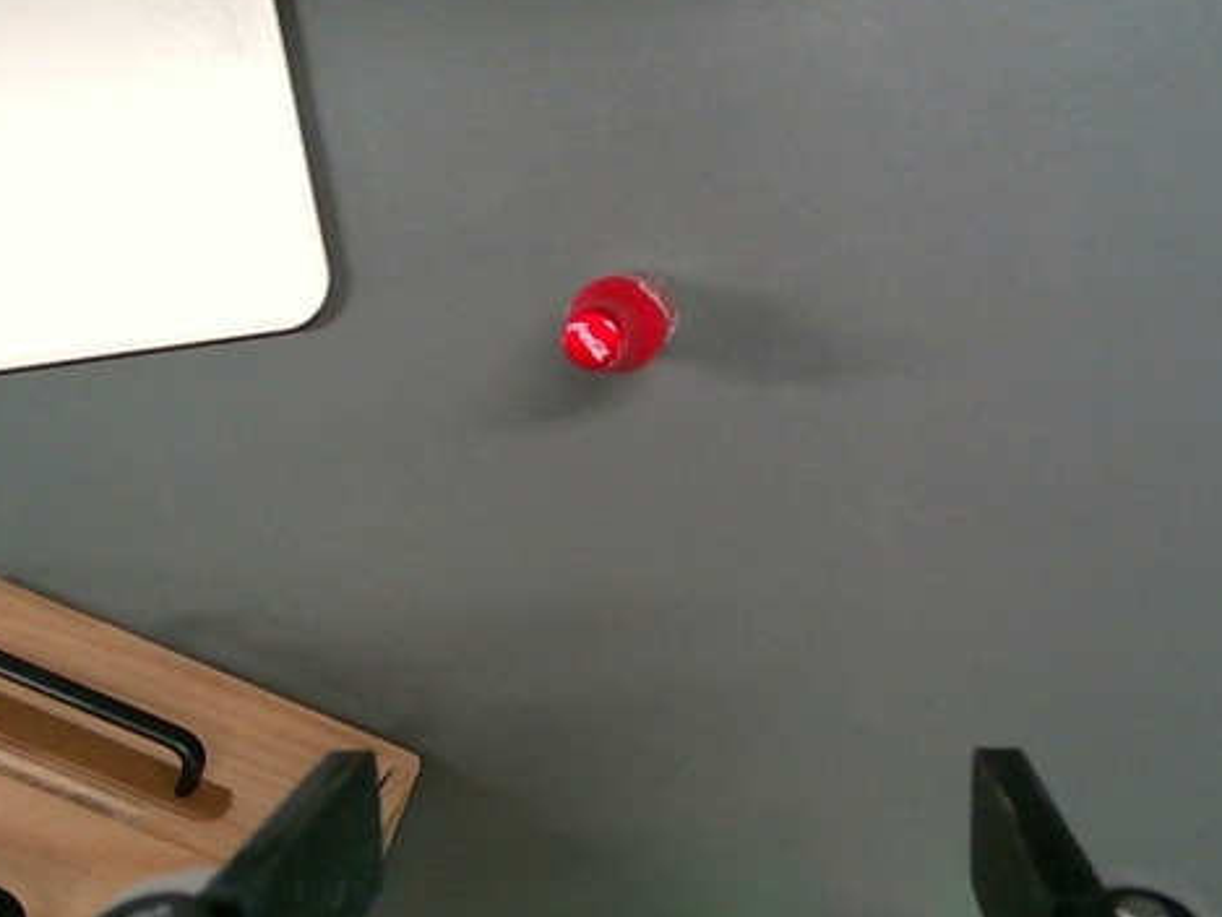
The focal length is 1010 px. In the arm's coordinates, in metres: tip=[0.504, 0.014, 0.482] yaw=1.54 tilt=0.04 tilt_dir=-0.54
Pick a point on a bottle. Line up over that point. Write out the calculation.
Bottle: pixel (616, 326)
Going straight down, the gripper lands at: (731, 381)
Offset right in the picture ~ -0.049 m
Offset up in the picture ~ 0.047 m
Picture right, in the arm's axes = (cos(yaw), sin(yaw)) = (cos(1.54), sin(1.54)) = (0.031, 1.000)
Picture up, in the arm's axes = (-sin(yaw), cos(yaw)) = (-1.000, 0.031)
Move = offset right * picture right + offset up * picture up = -0.049 * (0.031, 1.000) + 0.047 * (-1.000, 0.031) = (-0.049, -0.048) m
New position = tip + move = (0.504, 0.014) + (-0.049, -0.048) = (0.455, -0.034) m
Distance to move = sqrt((-0.049)**2 + (-0.048)**2) = 0.069 m
Lined up before moving (within 0.02 m)? 0.069 >= 0.02, so no
